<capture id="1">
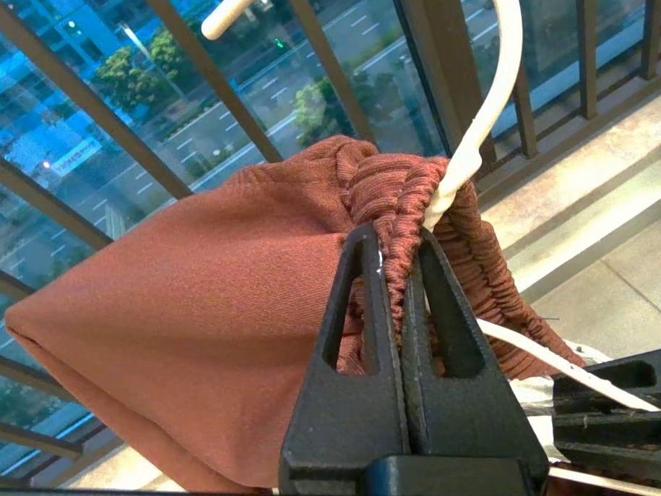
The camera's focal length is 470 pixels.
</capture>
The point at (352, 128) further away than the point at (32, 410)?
nope

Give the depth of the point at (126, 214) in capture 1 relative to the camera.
69.5 centimetres

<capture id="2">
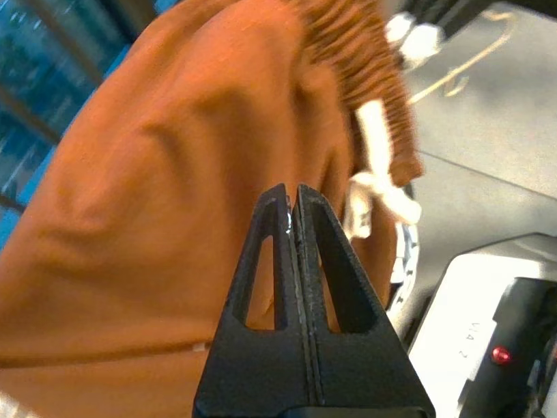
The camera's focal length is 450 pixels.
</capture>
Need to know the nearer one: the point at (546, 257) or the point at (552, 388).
the point at (552, 388)

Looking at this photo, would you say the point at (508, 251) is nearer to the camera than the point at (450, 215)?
yep

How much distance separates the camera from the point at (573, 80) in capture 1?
89.1 centimetres

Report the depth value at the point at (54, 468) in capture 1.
95.4 centimetres

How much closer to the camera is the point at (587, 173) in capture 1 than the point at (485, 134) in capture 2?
23.4 centimetres

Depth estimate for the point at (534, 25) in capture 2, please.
125.3 centimetres

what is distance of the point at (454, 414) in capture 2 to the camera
69.5 centimetres

